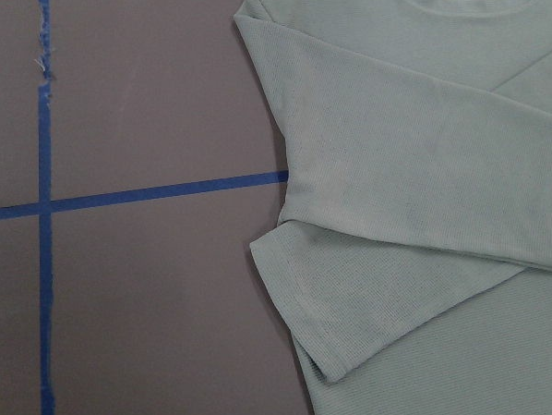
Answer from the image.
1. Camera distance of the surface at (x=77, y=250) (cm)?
Approx. 33.8 cm.
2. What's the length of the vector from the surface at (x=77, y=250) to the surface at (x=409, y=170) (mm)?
Approx. 282 mm.
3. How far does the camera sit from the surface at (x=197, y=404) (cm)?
Approx. 31.1 cm.
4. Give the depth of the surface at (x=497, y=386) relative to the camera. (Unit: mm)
Approx. 323 mm.
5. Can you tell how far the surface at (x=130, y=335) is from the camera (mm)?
Approx. 322 mm.
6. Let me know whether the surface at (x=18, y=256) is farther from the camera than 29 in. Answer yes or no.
No.
